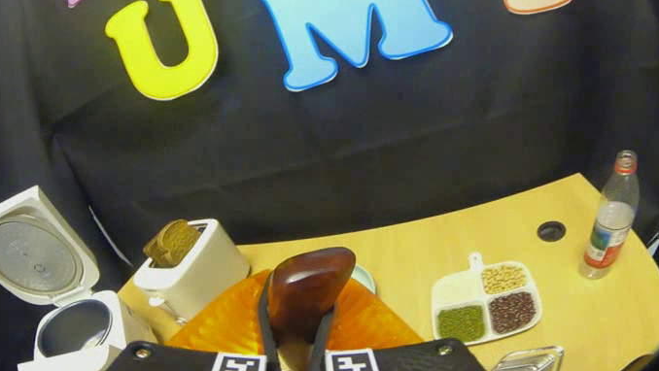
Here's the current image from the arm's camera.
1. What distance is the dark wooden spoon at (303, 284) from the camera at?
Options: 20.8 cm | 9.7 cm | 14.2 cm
9.7 cm
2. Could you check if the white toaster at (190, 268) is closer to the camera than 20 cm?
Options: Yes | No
No
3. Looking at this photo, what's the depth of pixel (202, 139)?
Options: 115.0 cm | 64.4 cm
64.4 cm
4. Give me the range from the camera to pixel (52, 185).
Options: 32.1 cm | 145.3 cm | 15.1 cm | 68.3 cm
68.3 cm
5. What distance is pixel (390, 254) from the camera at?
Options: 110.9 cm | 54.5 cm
54.5 cm
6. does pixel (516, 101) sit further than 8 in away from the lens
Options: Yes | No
Yes
